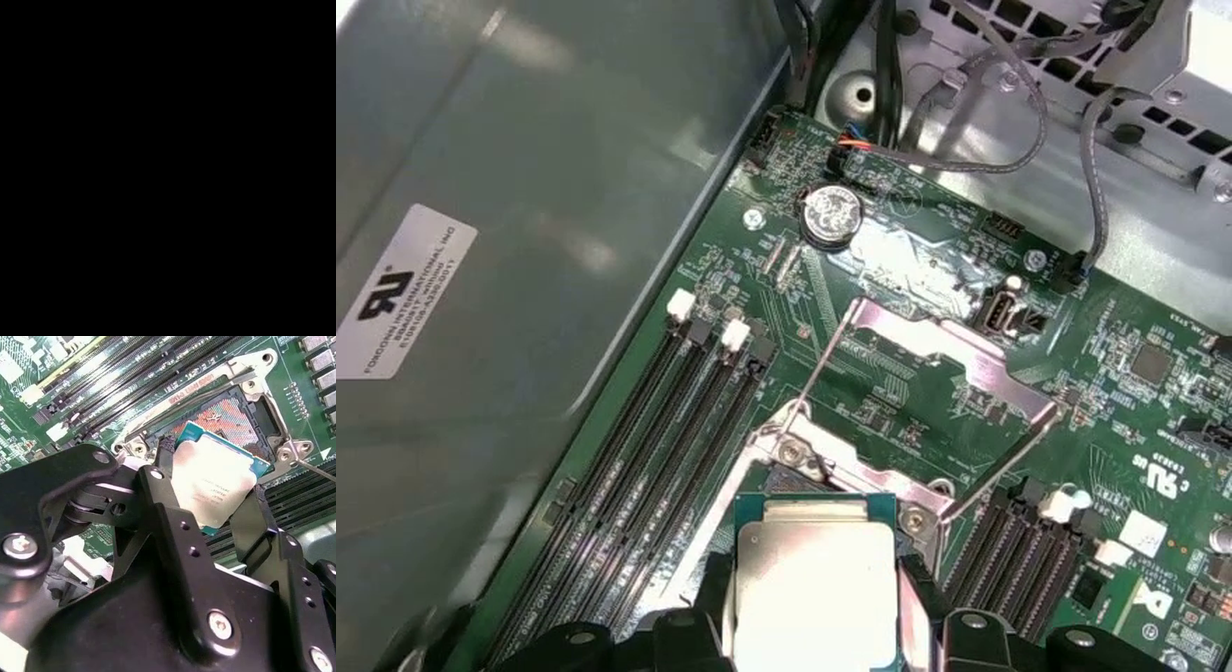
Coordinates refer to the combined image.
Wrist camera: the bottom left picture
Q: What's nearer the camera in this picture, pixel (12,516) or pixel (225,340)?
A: Pixel (12,516).
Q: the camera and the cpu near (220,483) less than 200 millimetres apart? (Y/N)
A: Y.
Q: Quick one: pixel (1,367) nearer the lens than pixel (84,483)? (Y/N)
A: N.
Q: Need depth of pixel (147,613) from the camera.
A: 66 millimetres.
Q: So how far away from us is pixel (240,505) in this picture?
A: 154 millimetres.
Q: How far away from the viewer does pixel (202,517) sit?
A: 159 millimetres.
